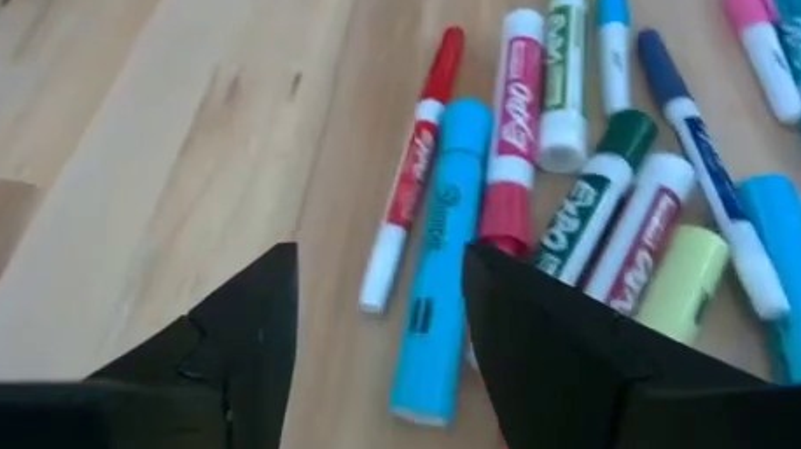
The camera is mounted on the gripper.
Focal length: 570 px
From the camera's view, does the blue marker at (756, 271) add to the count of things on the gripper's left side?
no
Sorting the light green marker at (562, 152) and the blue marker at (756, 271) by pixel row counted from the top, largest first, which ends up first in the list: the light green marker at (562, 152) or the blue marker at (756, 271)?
the blue marker
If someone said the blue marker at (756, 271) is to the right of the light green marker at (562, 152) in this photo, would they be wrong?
no
